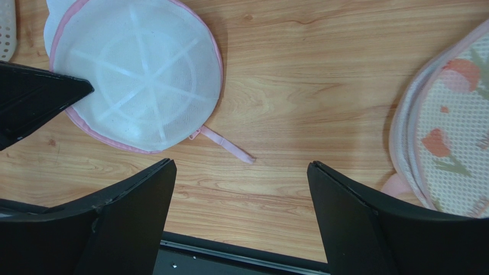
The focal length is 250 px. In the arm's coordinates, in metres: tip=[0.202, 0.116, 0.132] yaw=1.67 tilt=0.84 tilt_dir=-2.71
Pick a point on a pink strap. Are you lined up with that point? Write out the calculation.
Pink strap: pixel (226, 144)
Spot straight below the gripper: (281, 141)
Offset right in the image ≈ -0.064 m
Offset up in the image ≈ -0.006 m
Image right, in the arm's axes = (cos(yaw), sin(yaw)) = (cos(1.67), sin(1.67)) = (-0.099, 0.995)
Image up, in the arm's axes = (-sin(yaw), cos(yaw)) = (-0.995, -0.099)
Move = offset right × image right + offset up × image up = -0.064 × (-0.099, 0.995) + (-0.006) × (-0.995, -0.099) = (0.012, -0.063) m
New position = tip + move = (0.202, 0.116) + (0.012, -0.063) = (0.214, 0.053) m
Length of the move = √(0.012² + (-0.063)²) = 0.064 m
Lined up (within 0.02 m)? 0.064 ≥ 0.02, so no
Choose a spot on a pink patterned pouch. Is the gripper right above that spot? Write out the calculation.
Pink patterned pouch: pixel (453, 132)
Spot straight below the gripper: (281, 141)
Offset right in the image ≈ 0.138 m
Offset up in the image ≈ 0.015 m
Image right, in the arm's axes = (cos(yaw), sin(yaw)) = (cos(1.67), sin(1.67)) = (-0.099, 0.995)
Image up, in the arm's axes = (-sin(yaw), cos(yaw)) = (-0.995, -0.099)
Move = offset right × image right + offset up × image up = 0.138 × (-0.099, 0.995) + 0.015 × (-0.995, -0.099) = (-0.029, 0.136) m
New position = tip + move = (0.202, 0.116) + (-0.029, 0.136) = (0.173, 0.252) m
Length of the move = √((-0.029)² + 0.136²) = 0.139 m
Lined up (within 0.02 m)? 0.139 ≥ 0.02, so no
